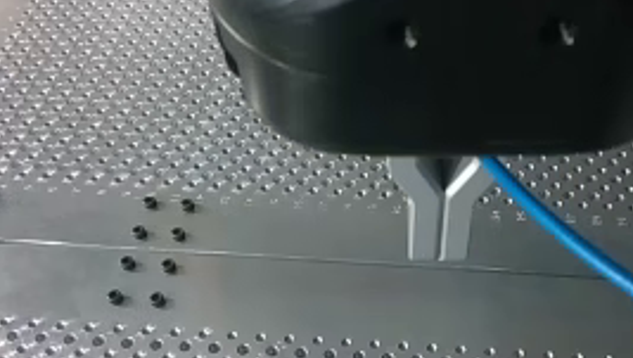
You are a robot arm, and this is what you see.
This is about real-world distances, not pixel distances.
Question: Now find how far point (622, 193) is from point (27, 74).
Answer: around 0.552 m

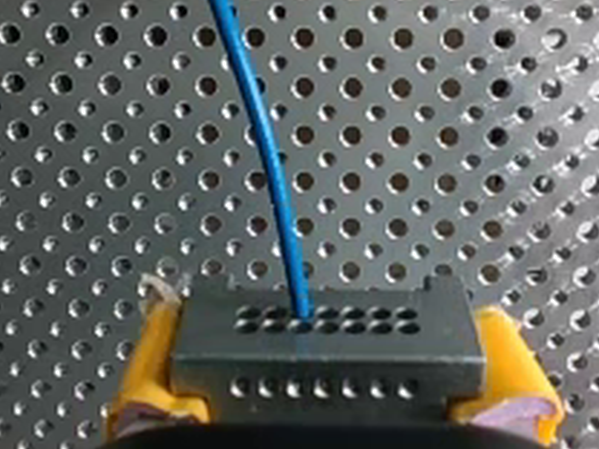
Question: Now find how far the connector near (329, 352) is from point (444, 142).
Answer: around 0.248 m

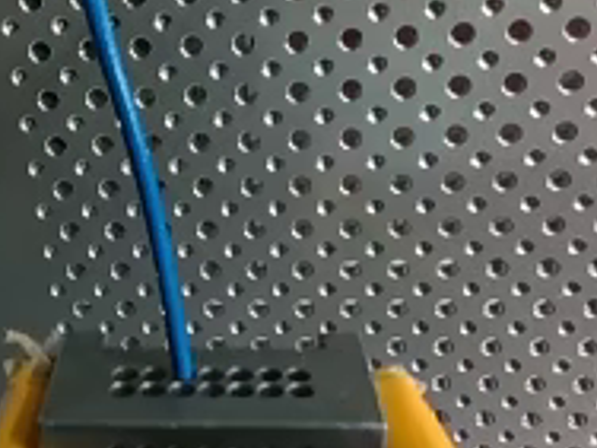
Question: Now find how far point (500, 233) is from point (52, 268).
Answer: around 0.186 m

